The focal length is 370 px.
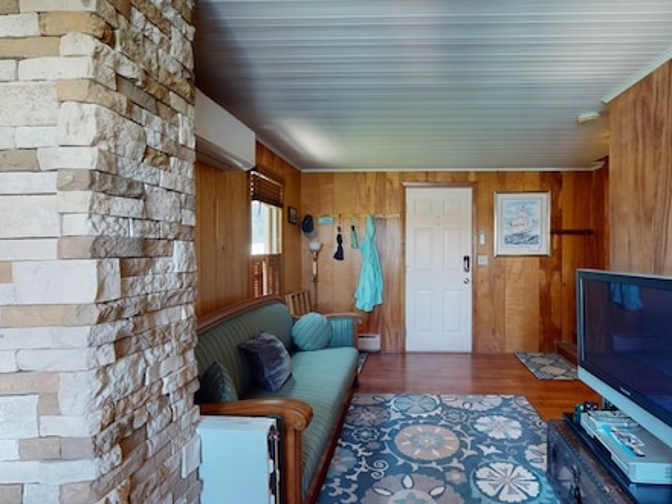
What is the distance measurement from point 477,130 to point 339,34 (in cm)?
162

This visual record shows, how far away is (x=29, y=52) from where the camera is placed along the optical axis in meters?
1.00

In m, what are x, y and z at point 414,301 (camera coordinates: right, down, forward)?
(0.99, 0.60, 4.37)

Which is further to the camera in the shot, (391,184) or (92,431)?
(391,184)

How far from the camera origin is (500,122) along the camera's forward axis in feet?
8.35

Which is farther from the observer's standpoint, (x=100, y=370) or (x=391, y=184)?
(x=391, y=184)

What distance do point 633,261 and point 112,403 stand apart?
230 centimetres

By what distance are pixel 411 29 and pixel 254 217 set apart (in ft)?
7.21

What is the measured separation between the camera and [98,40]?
0.99 metres

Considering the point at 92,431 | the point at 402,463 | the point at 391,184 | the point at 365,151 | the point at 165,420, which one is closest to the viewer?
the point at 92,431

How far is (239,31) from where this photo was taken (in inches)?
63.3

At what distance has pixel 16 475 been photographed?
102 centimetres

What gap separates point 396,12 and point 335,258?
10.8 ft

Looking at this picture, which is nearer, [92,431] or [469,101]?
[92,431]

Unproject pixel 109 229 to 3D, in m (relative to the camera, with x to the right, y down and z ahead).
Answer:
(-0.53, -0.05, 1.01)

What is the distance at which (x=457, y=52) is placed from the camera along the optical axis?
161cm

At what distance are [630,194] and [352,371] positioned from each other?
2150 mm

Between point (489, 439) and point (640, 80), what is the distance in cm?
224

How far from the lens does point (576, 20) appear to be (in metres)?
1.32

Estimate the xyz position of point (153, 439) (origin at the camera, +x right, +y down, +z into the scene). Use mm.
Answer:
(-495, 527, 1149)

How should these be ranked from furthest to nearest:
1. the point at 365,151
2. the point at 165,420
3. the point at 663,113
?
1. the point at 365,151
2. the point at 663,113
3. the point at 165,420

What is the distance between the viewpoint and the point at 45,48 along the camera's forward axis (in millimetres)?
994

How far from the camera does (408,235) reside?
4365 mm
